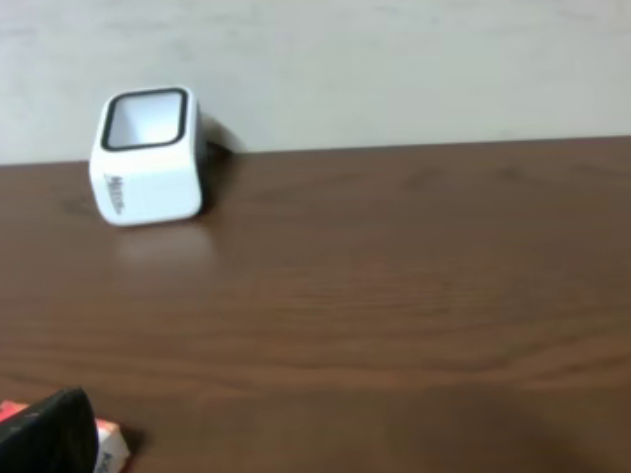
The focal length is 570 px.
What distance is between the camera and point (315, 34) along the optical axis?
1.807 ft

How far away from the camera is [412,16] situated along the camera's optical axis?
1.739 ft

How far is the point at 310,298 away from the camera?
15.49 inches

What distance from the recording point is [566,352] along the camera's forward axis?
1.036 feet

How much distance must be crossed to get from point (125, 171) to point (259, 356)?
21.9 centimetres

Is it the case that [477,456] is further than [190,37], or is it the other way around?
[190,37]

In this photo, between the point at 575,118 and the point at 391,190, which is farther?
the point at 575,118

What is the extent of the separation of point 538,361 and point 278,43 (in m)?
0.392

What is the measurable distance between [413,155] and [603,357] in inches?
12.12

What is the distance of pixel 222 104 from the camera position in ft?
1.971

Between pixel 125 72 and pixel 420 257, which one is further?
pixel 125 72

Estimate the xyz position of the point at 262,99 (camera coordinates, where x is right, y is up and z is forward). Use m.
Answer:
(-0.051, 0.140, 0.592)

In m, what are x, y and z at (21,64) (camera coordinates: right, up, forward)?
(-0.291, 0.173, 0.604)

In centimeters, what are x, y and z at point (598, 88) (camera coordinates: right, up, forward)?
(28.4, 14.8, 54.1)

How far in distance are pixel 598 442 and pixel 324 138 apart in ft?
1.372

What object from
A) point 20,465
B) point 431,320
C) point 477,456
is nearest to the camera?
point 20,465

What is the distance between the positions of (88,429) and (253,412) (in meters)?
0.231

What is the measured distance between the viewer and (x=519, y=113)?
56.5cm

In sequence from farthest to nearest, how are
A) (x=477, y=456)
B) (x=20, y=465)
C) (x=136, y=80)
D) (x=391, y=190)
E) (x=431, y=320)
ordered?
(x=136, y=80) > (x=391, y=190) > (x=431, y=320) > (x=477, y=456) > (x=20, y=465)

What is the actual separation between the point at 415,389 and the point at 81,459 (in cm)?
24.5

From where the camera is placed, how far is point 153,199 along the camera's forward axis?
498mm

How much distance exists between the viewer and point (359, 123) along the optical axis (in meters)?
0.592

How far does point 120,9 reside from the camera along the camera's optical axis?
56.3cm
